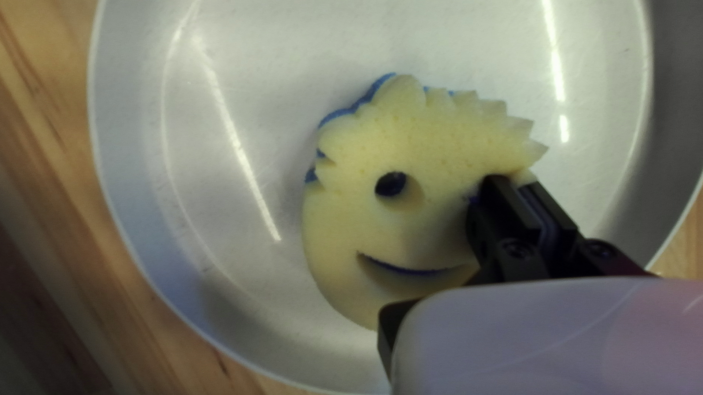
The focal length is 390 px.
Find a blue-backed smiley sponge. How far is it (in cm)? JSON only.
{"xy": [411, 146], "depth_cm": 14.2}
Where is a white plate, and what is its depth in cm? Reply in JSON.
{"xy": [223, 73], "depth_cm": 16.1}
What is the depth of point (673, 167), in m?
0.179
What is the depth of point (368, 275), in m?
0.163
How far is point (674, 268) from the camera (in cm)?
21.0
